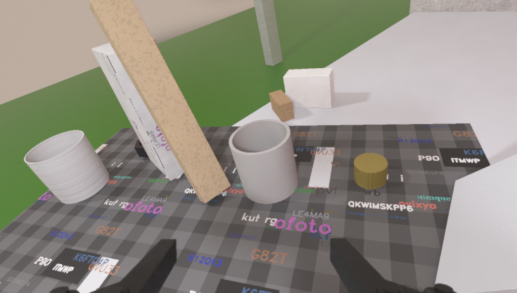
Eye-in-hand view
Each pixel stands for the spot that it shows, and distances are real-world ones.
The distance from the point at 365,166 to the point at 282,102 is 7.8 inches.
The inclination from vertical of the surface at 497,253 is 40 deg.
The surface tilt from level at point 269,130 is 90 deg.
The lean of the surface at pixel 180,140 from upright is 21 deg.
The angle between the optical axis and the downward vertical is 56 deg.
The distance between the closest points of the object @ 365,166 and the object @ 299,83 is 6.7 inches.
